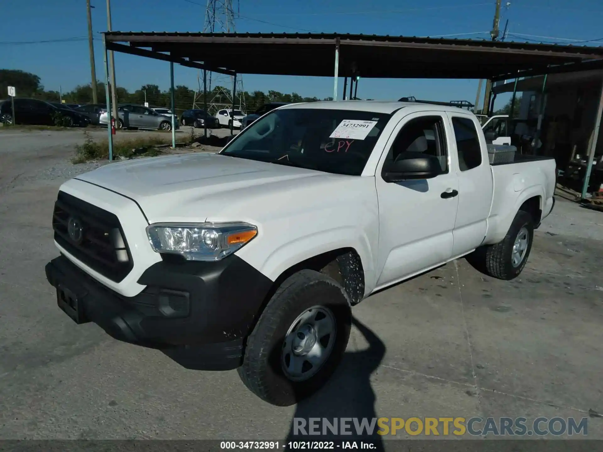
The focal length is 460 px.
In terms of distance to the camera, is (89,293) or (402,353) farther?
(402,353)

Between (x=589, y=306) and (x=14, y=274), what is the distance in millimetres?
5956

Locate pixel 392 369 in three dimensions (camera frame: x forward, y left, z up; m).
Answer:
(3.43, -0.67, -1.06)

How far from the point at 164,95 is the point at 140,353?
60875 millimetres

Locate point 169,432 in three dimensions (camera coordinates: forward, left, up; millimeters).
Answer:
(2686, 764, -1195)

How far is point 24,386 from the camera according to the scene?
3.00 m

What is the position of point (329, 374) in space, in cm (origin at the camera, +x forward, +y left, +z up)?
(315, -19, -101)

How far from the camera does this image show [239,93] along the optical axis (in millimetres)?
41906

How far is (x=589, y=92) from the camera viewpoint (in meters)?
16.8

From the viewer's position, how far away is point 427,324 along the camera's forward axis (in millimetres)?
4172

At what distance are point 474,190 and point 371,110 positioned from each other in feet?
4.29

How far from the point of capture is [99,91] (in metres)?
66.4

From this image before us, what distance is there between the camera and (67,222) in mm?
3094

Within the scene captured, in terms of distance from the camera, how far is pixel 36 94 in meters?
63.2

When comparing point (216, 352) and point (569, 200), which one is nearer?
point (216, 352)

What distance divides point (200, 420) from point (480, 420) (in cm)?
175

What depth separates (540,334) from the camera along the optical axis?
4094 mm

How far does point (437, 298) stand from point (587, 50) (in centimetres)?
887

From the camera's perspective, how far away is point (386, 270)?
3.53 m

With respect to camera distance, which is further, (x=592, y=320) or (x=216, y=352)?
(x=592, y=320)

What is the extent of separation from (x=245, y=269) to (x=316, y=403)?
3.79ft

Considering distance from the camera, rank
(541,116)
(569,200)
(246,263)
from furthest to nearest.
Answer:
(541,116) > (569,200) > (246,263)

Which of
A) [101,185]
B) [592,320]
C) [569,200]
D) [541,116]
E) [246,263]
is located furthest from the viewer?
[541,116]
